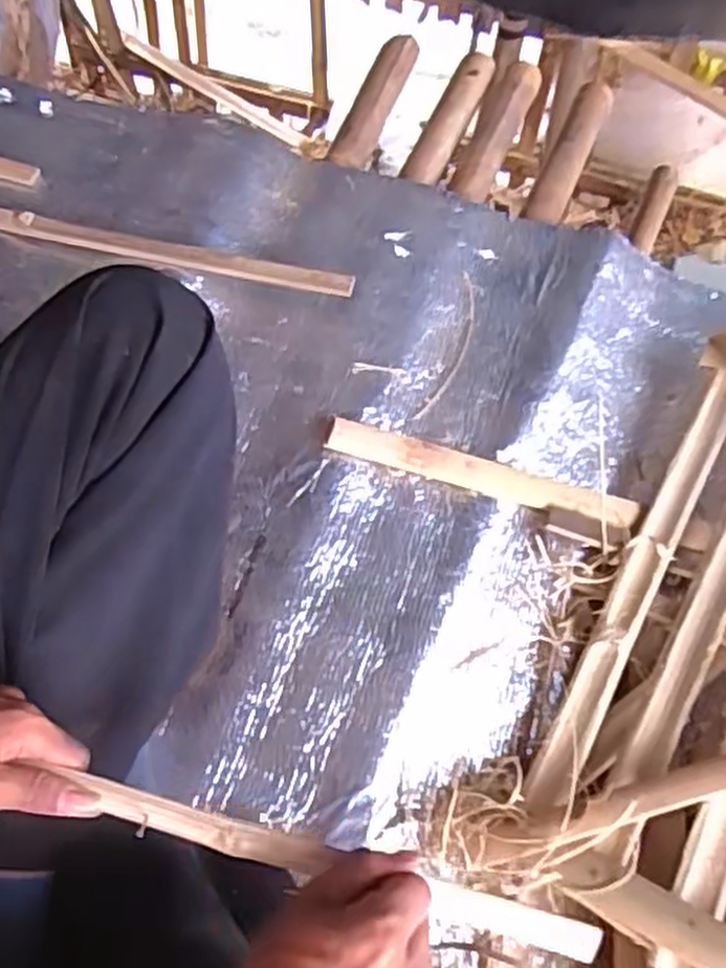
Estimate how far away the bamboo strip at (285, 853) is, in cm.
41.2
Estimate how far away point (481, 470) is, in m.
0.631
